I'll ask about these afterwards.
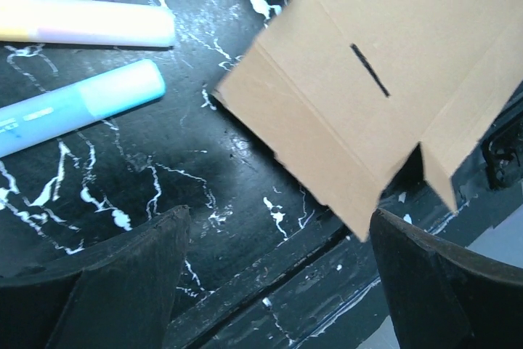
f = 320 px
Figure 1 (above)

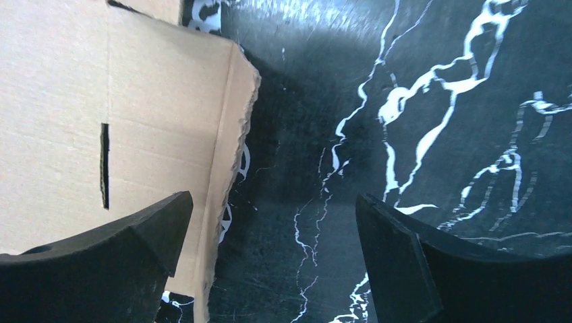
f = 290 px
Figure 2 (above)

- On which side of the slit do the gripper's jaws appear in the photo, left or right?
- Right
